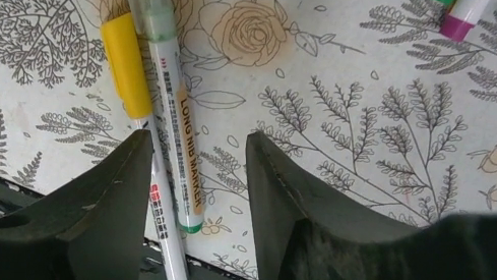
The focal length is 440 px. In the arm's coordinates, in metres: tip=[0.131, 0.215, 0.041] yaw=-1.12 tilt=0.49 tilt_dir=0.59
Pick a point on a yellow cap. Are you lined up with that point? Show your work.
Yellow cap: at (117, 31)
Where the gripper would land: (206, 97)
Gap right in the image ≈ -0.033 m
Gap up in the image ≈ 0.031 m
Image right, in the arm's axes = (cos(yaw), sin(yaw)) = (cos(-1.12), sin(-1.12)) = (0.436, -0.900)
Image up, in the arm's axes = (-sin(yaw), cos(yaw)) = (0.900, 0.436)
Move = gap right × image right + gap up × image up = -0.033 × (0.436, -0.900) + 0.031 × (0.900, 0.436) = (0.014, 0.043) m
Goal = tip + move = (0.131, 0.215) + (0.014, 0.043) = (0.145, 0.258) m
Distance to move = √(0.014² + 0.043²) = 0.045 m
Lined up (within 0.02 m)? 0.045 ≥ 0.02, so no
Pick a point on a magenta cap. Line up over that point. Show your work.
Magenta cap: at (455, 26)
Where the gripper would land: (206, 97)
Gap right in the image ≈ 0.090 m
Gap up in the image ≈ 0.034 m
Image right, in the arm's axes = (cos(yaw), sin(yaw)) = (cos(-1.12), sin(-1.12)) = (0.436, -0.900)
Image up, in the arm's axes = (-sin(yaw), cos(yaw)) = (0.900, 0.436)
Move = gap right × image right + gap up × image up = 0.090 × (0.436, -0.900) + 0.034 × (0.900, 0.436) = (0.070, -0.066) m
Goal = tip + move = (0.131, 0.215) + (0.070, -0.066) = (0.201, 0.149) m
Distance to move = √(0.070² + (-0.066)²) = 0.096 m
Lined up already (within 0.02 m)? 0.096 ≥ 0.02, so no
